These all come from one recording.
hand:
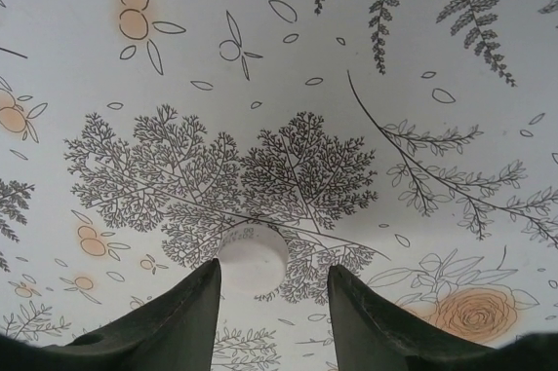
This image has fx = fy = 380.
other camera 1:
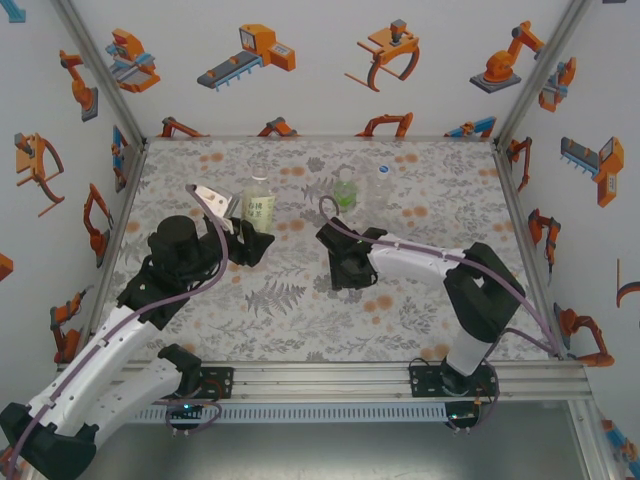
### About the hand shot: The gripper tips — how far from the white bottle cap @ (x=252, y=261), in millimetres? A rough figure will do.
The white bottle cap @ (x=252, y=261) sits 9 millimetres from the gripper's fingertips.

